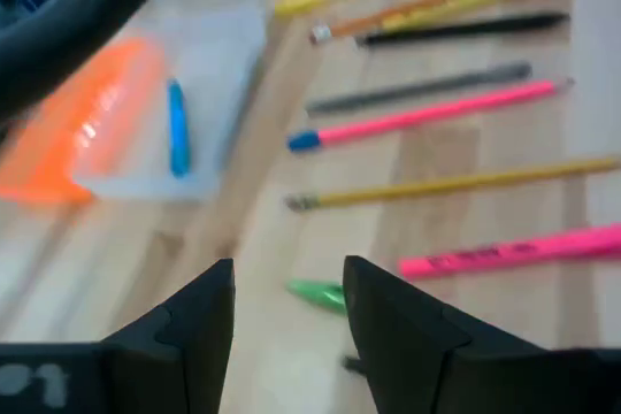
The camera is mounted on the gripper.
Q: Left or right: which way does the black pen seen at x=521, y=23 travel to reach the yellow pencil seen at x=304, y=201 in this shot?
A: left
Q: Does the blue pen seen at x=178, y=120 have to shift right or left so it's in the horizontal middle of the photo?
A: right
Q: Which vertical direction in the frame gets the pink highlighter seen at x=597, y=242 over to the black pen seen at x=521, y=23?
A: up
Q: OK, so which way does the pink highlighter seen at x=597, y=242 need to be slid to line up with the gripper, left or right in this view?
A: left
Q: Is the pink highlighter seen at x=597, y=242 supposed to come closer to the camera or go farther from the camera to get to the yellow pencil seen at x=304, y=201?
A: farther
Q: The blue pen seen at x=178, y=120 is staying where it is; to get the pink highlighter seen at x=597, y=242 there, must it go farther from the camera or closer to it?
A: farther
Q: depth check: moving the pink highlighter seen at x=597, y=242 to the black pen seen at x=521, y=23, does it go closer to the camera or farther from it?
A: farther
